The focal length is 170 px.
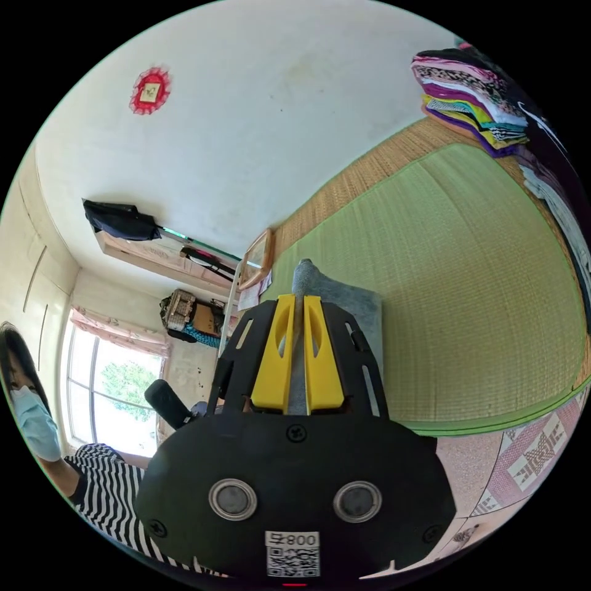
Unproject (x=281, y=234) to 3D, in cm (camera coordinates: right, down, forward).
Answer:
(-10.0, -37.9, 96.4)

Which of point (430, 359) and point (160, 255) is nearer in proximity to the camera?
point (430, 359)

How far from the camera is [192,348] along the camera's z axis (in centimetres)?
245.7

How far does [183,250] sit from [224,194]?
652 millimetres

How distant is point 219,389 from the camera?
0.202 ft

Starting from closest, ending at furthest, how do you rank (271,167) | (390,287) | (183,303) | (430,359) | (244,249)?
(430,359) < (390,287) < (271,167) < (244,249) < (183,303)

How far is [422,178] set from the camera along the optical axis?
35.8 cm

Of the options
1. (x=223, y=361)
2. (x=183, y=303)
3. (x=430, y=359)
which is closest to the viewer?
(x=223, y=361)

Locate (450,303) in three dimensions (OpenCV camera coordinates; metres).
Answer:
(0.290, 0.008, 0.255)

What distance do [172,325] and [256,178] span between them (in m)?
2.049

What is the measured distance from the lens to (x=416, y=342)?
0.289 meters

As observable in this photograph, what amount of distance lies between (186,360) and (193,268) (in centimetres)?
166.7

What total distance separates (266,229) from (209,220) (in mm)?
408

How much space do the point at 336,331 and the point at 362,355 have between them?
0.019 m

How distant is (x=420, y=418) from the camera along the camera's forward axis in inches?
8.86

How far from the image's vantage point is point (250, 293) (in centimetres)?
102.7

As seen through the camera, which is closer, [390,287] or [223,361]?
[223,361]

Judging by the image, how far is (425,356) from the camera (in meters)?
0.265

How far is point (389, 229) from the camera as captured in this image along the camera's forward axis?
41.4 centimetres

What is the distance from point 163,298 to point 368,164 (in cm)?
302.1

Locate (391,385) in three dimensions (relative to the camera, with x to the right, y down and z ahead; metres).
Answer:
(0.188, 0.174, 0.298)

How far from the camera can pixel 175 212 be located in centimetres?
89.3
